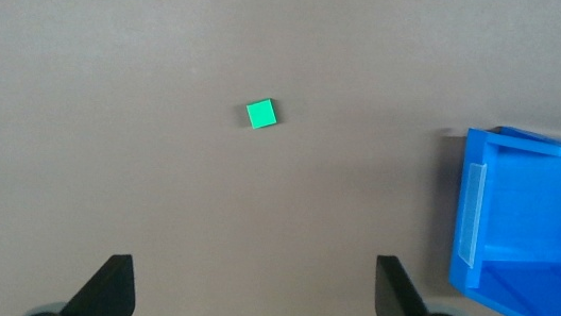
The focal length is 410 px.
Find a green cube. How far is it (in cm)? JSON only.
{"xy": [261, 114], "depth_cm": 60.2}
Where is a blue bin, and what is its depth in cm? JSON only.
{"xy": [538, 229], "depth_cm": 65.6}
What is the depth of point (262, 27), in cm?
60.6
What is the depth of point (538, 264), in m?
0.66
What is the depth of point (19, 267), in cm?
65.8
